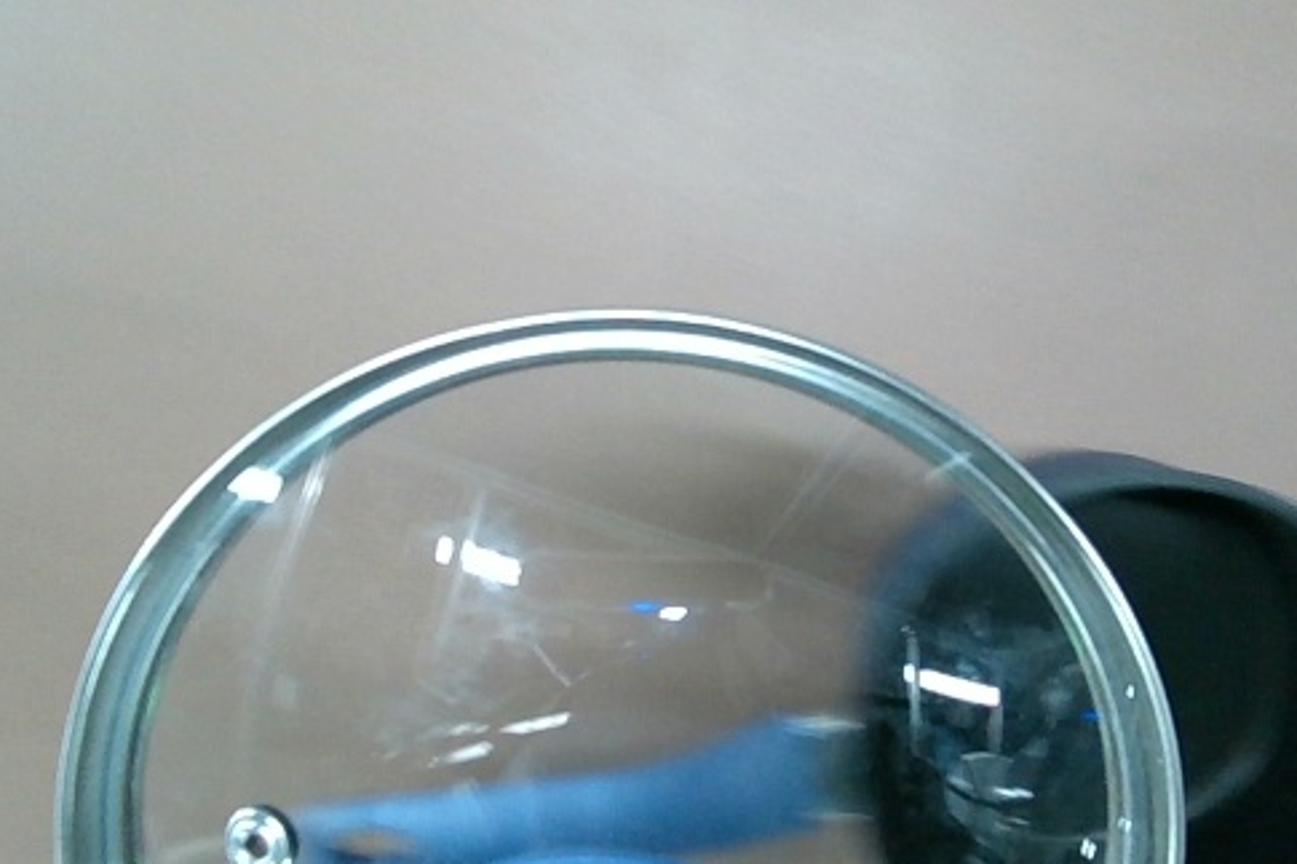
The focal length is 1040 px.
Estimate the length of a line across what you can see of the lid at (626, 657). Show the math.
Real size ≈ 16.8 cm
Edge pixels: (91, 650), (1150, 664)
Size in pixels = √((1150 − 91)² + (664 − 650)²) = 1059 px
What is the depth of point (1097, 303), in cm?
35.7
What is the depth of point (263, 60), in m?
0.376
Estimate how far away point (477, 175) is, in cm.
37.5
